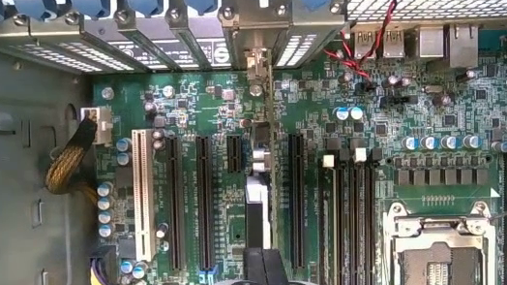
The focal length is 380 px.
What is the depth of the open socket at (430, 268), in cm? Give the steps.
Real size: about 7.7 cm
Opposite edges: (383, 268), (496, 268)
Size in pixels = 496 - 383 = 113 px
Distance from the camera = focal length * real size / size in pixels = 380 * 7.7 / 113 = 25.9 cm
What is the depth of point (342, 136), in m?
0.253
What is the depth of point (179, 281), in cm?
26.2
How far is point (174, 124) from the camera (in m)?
0.256
